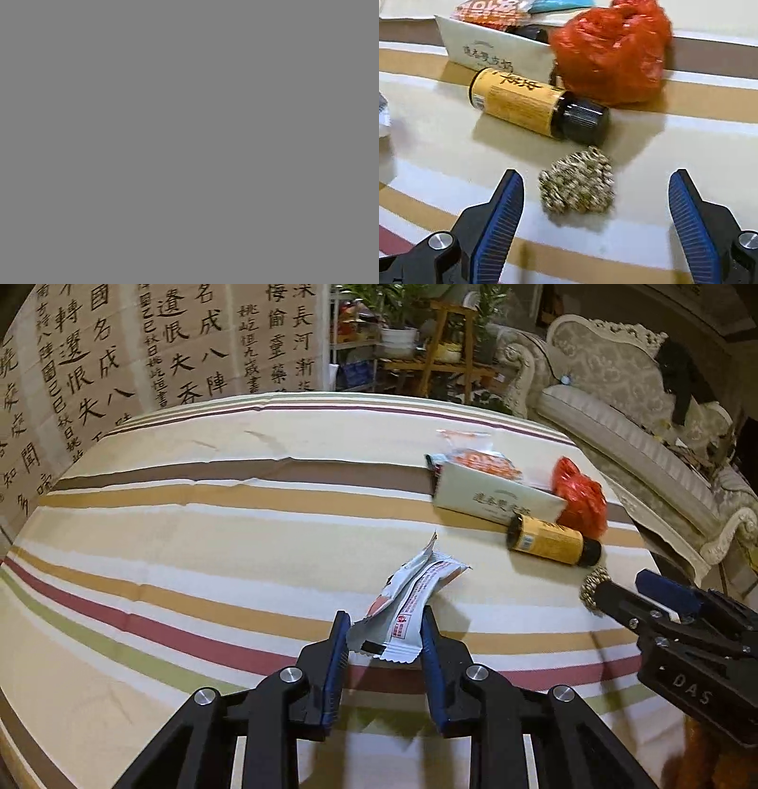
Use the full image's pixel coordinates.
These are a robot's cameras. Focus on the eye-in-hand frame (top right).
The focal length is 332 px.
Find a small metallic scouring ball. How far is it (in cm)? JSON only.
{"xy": [578, 186], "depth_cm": 13.0}
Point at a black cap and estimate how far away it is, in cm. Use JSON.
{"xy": [585, 121], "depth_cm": 14.4}
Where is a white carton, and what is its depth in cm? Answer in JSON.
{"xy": [495, 52], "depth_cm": 17.3}
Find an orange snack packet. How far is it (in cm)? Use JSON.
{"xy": [489, 7], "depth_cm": 19.0}
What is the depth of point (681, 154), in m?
0.147
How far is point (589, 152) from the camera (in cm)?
14.1
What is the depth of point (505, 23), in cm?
18.4
